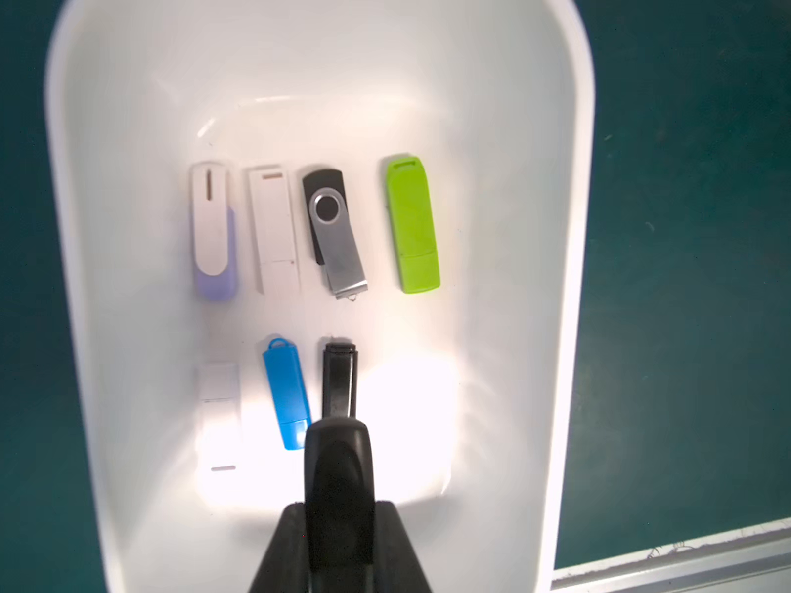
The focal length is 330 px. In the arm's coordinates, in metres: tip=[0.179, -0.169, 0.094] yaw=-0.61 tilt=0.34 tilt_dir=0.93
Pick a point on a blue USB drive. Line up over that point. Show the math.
Blue USB drive: at (281, 359)
Going straight down, the gripper lands at: (348, 498)
Gap right in the picture ≈ -0.032 m
Gap up in the picture ≈ 0.016 m
Picture right, in the arm's axes = (cos(yaw), sin(yaw)) = (cos(-0.61), sin(-0.61)) = (0.820, -0.573)
Picture up, in the arm's axes = (-sin(yaw), cos(yaw)) = (0.573, 0.820)
Move = gap right · picture right + gap up · picture up = -0.032 · (0.820, -0.573) + 0.016 · (0.573, 0.820) = (-0.017, 0.031) m
New position = tip + move = (0.179, -0.169) + (-0.017, 0.031) = (0.162, -0.138) m
Distance to move = √((-0.017)² + 0.031²) = 0.035 m
Lined up before moving (within 0.02 m)? 0.035 ≥ 0.02, so no
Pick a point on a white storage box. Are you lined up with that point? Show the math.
White storage box: at (301, 85)
Going straight down, the gripper lands at: (348, 498)
Gap right in the picture ≈ -0.019 m
Gap up in the picture ≈ 0.133 m
Picture right, in the arm's axes = (cos(yaw), sin(yaw)) = (cos(-0.61), sin(-0.61)) = (0.820, -0.573)
Picture up, in the arm's axes = (-sin(yaw), cos(yaw)) = (0.573, 0.820)
Move = gap right · picture right + gap up · picture up = -0.019 · (0.820, -0.573) + 0.133 · (0.573, 0.820) = (0.061, 0.120) m
New position = tip + move = (0.179, -0.169) + (0.061, 0.120) = (0.240, -0.049) m
Distance to move = √(0.061² + 0.120²) = 0.135 m
Lined up (within 0.02 m)? 0.135 ≥ 0.02, so no
